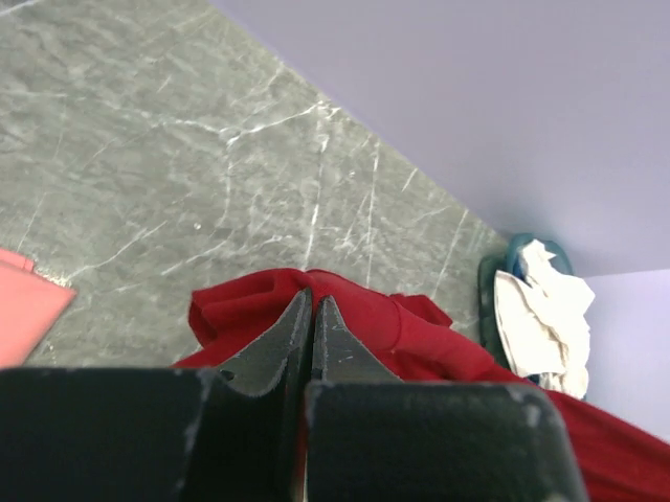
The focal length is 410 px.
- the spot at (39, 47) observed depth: 15.4 in.
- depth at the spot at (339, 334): 4.0 in.
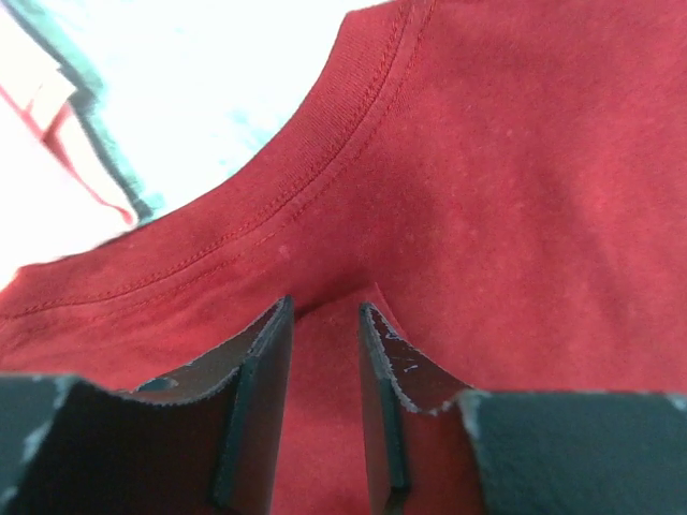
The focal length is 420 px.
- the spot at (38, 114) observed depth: 4.8 in.
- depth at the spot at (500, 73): 5.5 in.
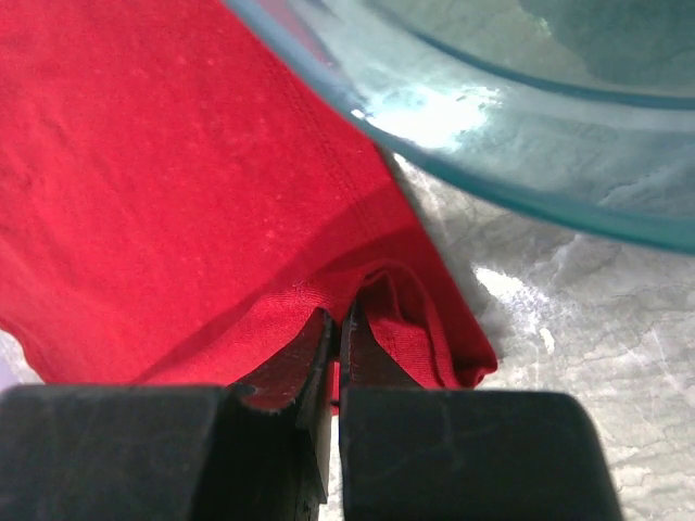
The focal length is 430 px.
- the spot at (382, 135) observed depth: 5.9 in.
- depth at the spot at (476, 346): 6.4 in.
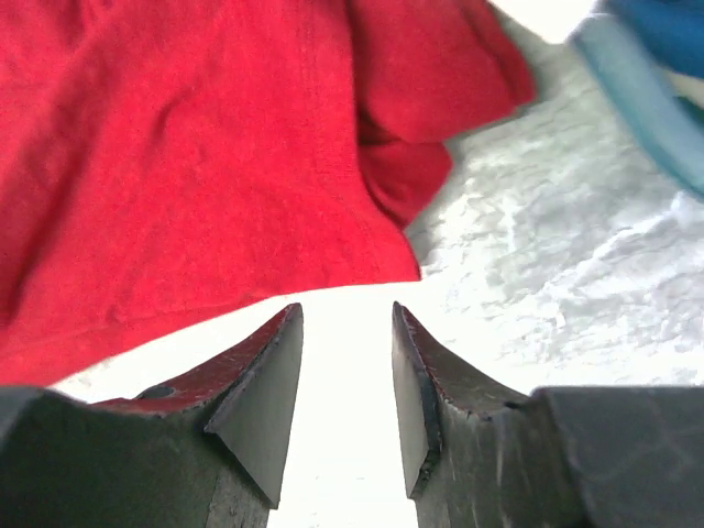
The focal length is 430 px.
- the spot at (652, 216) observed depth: 8.4 in.
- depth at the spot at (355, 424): 10.9 in.
